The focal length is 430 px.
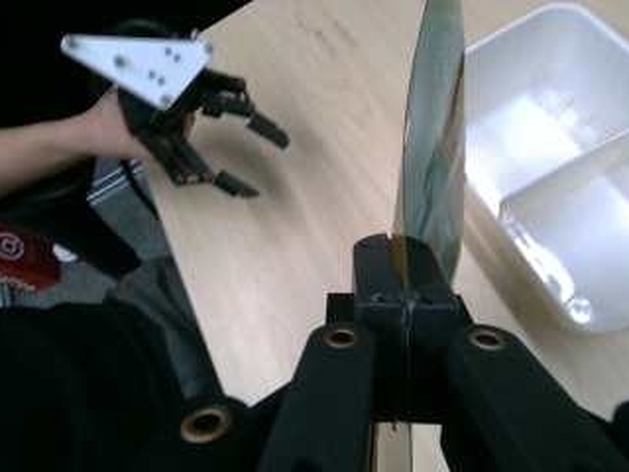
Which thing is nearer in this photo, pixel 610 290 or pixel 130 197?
pixel 610 290

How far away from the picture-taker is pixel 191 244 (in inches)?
17.93

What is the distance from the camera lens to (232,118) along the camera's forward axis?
50.4cm

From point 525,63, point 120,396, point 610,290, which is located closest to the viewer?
point 610,290

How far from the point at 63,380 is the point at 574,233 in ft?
1.61

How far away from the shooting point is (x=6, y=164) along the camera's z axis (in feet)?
1.43

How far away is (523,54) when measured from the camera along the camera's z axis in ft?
1.16

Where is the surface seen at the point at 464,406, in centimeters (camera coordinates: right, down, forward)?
(2.2, 2.5, 6.1)

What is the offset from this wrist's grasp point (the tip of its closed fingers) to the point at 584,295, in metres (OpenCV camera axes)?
(0.198, 0.041, 0.212)

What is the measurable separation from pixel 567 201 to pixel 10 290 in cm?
150.9

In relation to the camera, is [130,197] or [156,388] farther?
[130,197]

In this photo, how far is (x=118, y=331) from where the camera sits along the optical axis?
1.656ft

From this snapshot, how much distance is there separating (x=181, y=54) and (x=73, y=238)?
1.255 ft

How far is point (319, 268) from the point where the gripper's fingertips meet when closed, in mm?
293

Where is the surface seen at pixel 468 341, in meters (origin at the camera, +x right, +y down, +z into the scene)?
(0.025, 0.017, 0.068)

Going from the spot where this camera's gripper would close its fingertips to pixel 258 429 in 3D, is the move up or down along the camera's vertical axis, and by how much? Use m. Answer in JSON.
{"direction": "down", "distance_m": 0.019}

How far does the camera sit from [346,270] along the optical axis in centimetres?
39.3

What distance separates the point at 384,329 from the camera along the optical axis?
0.08m

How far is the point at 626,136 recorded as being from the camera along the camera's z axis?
0.993 ft

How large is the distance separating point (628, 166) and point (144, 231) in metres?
1.22

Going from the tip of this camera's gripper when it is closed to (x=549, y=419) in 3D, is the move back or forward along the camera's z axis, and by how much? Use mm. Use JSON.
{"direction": "back", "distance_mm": 62}

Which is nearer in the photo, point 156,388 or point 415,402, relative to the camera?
point 415,402

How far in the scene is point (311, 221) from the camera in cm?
42.3

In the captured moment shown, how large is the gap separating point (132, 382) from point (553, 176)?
450mm

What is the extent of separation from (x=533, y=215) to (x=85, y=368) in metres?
0.46

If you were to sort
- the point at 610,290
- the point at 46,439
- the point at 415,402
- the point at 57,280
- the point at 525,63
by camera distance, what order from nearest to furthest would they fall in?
the point at 415,402, the point at 610,290, the point at 525,63, the point at 46,439, the point at 57,280

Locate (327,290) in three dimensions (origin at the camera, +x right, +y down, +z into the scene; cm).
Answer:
(1.2, 4.9, 39.2)
